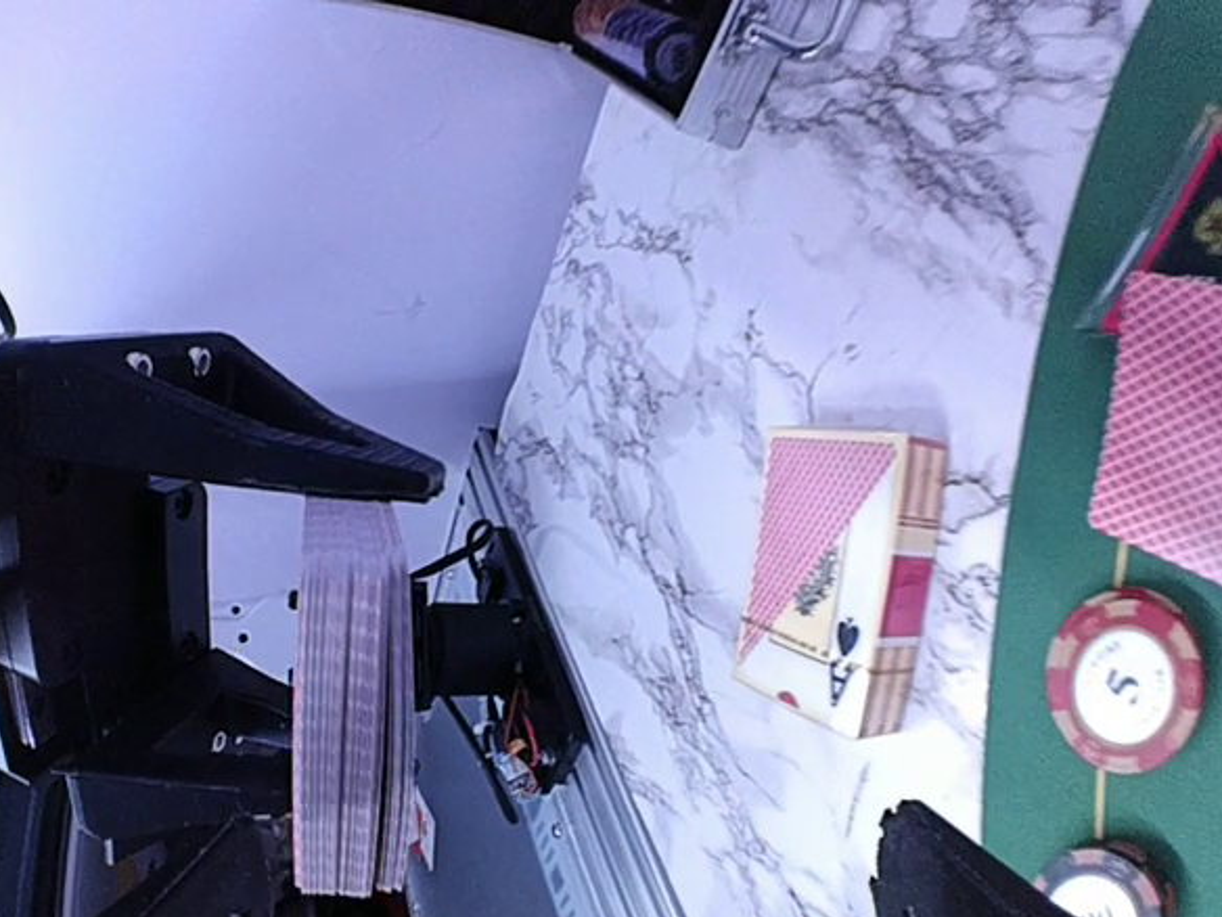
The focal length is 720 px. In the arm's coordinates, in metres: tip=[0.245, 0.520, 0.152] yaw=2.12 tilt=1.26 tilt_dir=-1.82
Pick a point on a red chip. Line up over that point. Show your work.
Red chip: pixel (1122, 660)
Where the gripper would land: (1051, 759)
Error right in the image ≈ 0.027 m
Error up in the image ≈ 0.022 m
Image right, in the arm's axes = (cos(yaw), sin(yaw)) = (cos(2.12), sin(2.12)) = (-0.522, 0.853)
Image up, in the arm's axes = (-sin(yaw), cos(yaw)) = (-0.853, -0.522)
Move = error right · image right + error up · image up = 0.027 · (-0.522, 0.853) + 0.022 · (-0.853, -0.522) = (-0.033, 0.012) m
Goal = tip + move = (0.245, 0.520) + (-0.033, 0.012) = (0.212, 0.532) m
Distance to move = √((-0.033)² + 0.012²) = 0.035 m
Lined up before the move (within 0.02 m)? 0.035 ≥ 0.02, so no
